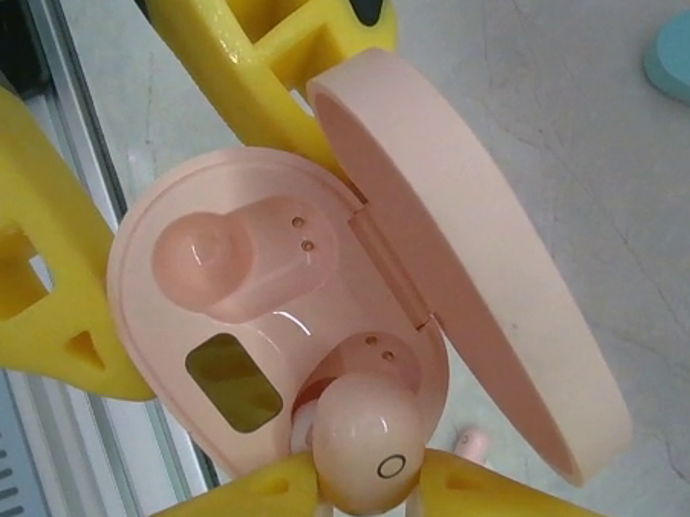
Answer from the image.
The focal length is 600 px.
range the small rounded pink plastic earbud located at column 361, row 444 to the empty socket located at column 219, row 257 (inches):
1.3
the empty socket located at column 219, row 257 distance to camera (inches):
3.4
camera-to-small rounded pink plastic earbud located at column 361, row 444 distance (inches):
3.0
